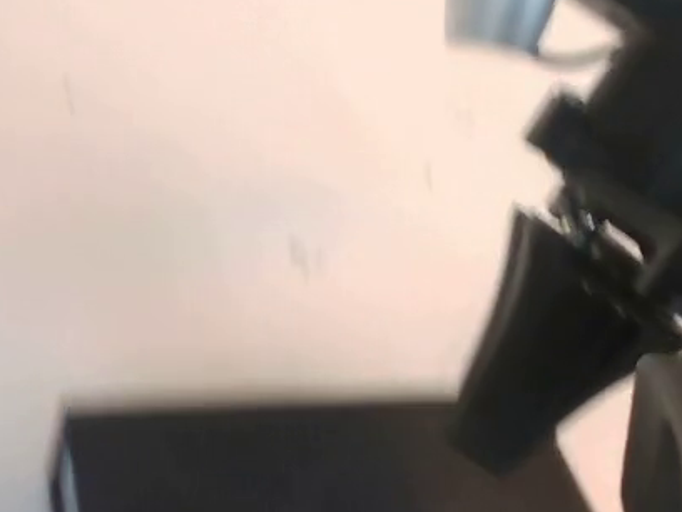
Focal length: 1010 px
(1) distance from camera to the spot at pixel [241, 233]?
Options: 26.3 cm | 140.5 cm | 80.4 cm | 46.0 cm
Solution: 46.0 cm
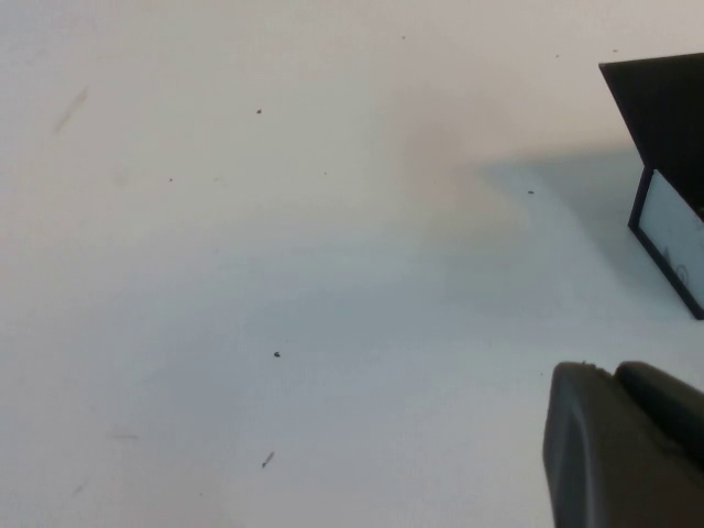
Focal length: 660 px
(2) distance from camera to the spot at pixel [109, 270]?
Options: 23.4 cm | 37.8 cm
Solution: 37.8 cm
